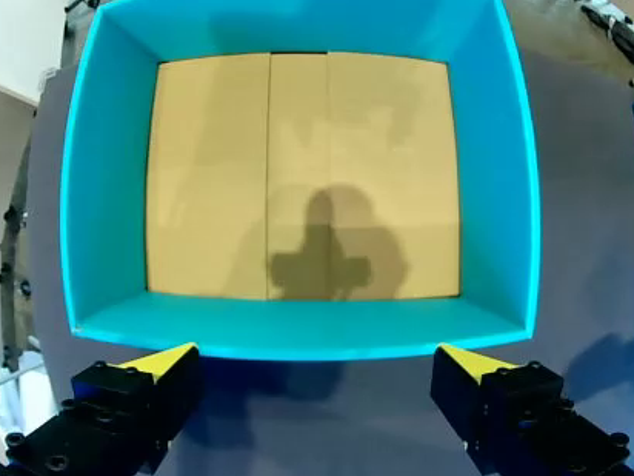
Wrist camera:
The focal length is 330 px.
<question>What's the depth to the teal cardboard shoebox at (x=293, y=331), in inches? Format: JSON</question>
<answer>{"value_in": 9.6}</answer>
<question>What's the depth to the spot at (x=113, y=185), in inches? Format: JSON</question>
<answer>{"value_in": 10.7}</answer>
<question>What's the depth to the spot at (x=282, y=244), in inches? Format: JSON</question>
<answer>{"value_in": 13.4}</answer>
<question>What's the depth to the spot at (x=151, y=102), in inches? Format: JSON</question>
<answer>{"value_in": 13.0}</answer>
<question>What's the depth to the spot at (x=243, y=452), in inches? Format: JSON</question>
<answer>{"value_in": 13.9}</answer>
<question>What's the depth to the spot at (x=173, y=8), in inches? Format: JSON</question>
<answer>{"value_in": 8.8}</answer>
